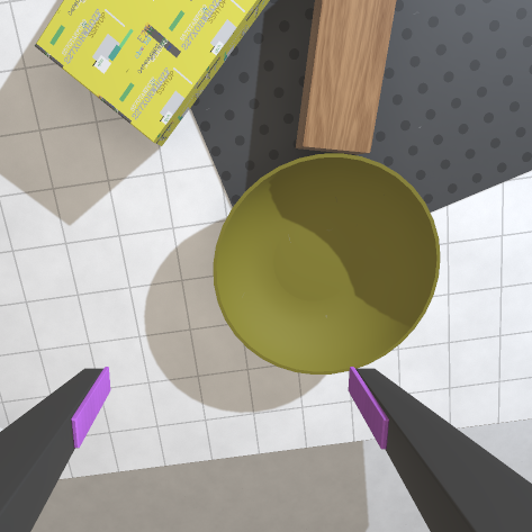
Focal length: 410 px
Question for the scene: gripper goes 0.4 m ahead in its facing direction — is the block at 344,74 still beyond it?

no

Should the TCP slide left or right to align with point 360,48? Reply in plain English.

The answer is right.

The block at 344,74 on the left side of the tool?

no

